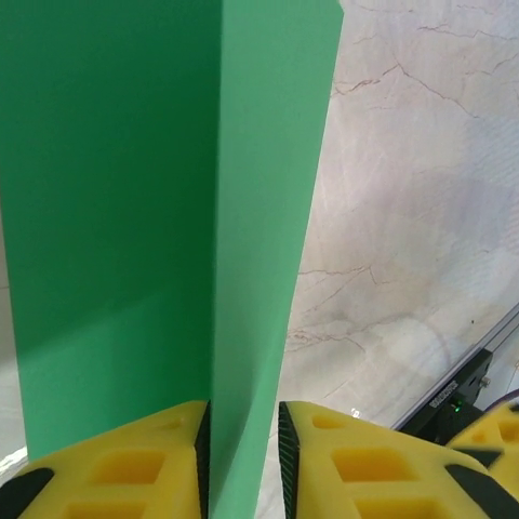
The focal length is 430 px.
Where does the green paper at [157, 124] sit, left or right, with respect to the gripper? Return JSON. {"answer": "left"}
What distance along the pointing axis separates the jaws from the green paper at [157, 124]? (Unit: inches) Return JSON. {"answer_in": 0.6}
